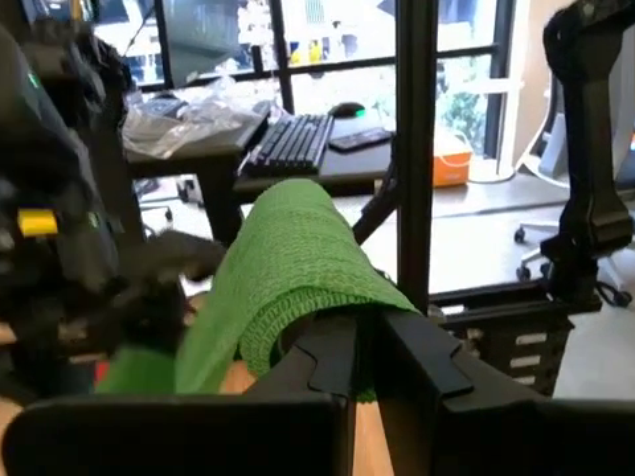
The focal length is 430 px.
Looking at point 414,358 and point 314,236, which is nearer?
point 414,358

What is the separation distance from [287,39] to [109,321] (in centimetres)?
323.3

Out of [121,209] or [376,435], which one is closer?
[376,435]

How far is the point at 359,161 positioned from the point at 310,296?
2.858 feet

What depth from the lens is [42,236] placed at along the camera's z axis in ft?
0.711

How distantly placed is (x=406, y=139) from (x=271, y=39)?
9.661ft

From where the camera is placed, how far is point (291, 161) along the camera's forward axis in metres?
0.916

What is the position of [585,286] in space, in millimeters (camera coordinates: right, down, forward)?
(381, 69, 605)

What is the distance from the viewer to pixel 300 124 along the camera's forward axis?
3.893 feet

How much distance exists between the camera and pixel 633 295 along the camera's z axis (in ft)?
5.944

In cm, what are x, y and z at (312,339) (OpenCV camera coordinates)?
(-0.1, 1.9, 7.8)

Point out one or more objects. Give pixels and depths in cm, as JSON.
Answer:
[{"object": "bandage", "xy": [283, 270], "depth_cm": 10.2}]

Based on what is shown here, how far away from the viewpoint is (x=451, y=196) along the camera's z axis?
9.673 feet

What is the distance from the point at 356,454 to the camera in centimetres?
46.2

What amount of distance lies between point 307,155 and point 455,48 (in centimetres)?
275.3

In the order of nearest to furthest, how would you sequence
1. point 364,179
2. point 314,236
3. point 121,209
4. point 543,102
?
point 314,236 → point 121,209 → point 364,179 → point 543,102

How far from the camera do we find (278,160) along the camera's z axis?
0.924m

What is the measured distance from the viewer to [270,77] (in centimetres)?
319.8
